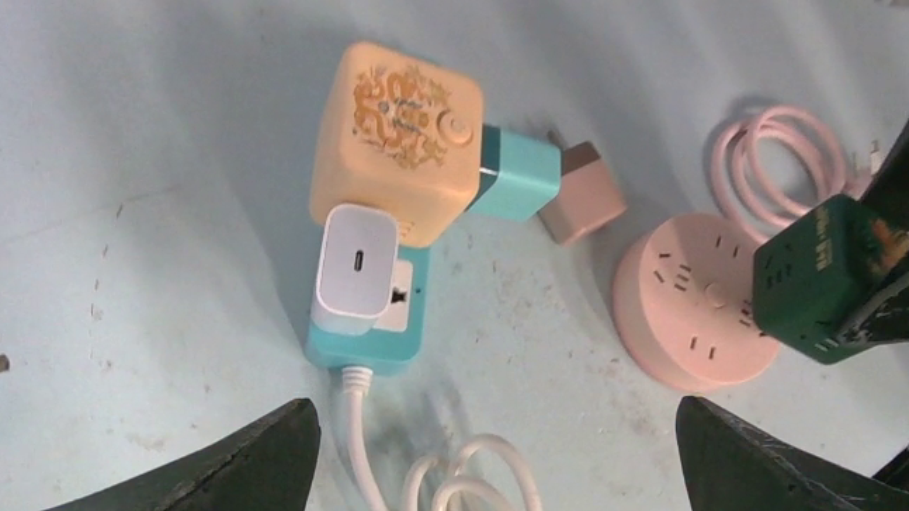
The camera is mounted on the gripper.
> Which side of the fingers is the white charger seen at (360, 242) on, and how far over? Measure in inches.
Left 2.0 inches.
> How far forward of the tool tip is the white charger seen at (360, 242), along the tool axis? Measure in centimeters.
Approximately 8.9 centimeters.
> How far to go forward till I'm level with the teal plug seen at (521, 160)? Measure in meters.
Approximately 0.147 meters.
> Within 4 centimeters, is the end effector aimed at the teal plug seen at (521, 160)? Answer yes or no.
Yes.
